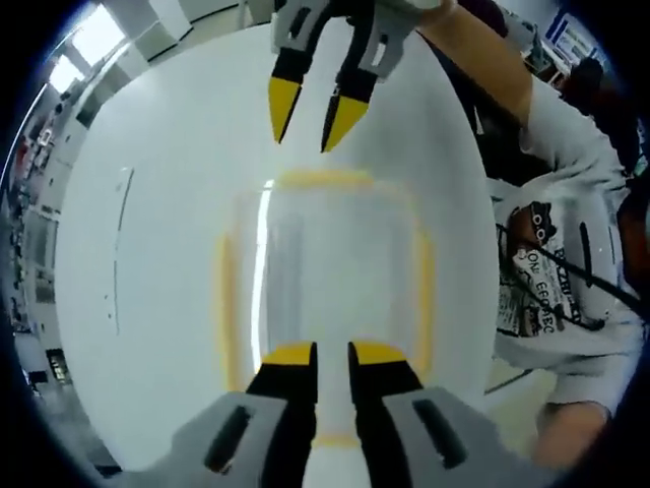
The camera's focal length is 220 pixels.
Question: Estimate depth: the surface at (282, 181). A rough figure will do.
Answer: 22cm

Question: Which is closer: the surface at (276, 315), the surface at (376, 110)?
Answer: the surface at (276, 315)

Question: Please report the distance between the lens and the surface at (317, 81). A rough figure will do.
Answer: 25cm

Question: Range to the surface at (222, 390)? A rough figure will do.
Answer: 18cm

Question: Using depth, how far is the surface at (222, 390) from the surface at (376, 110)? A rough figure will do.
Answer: 39cm

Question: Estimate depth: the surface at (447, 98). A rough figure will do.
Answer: 24cm

